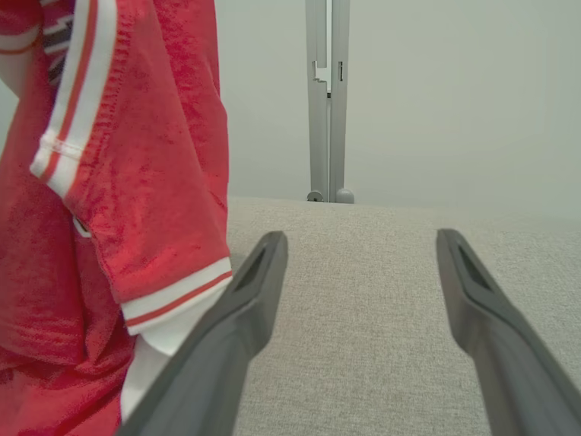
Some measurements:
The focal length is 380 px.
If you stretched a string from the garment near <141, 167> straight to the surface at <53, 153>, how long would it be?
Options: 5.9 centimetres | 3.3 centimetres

3.3 centimetres

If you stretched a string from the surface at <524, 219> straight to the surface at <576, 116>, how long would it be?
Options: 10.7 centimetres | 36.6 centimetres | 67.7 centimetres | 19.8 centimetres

36.6 centimetres

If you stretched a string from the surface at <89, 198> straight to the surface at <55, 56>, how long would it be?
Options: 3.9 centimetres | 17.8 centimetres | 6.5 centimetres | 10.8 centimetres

6.5 centimetres

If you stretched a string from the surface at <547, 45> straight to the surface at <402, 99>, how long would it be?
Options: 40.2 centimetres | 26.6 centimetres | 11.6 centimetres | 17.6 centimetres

26.6 centimetres

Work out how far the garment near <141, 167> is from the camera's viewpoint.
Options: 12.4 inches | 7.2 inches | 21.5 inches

7.2 inches

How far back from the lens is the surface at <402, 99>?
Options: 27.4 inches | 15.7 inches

27.4 inches

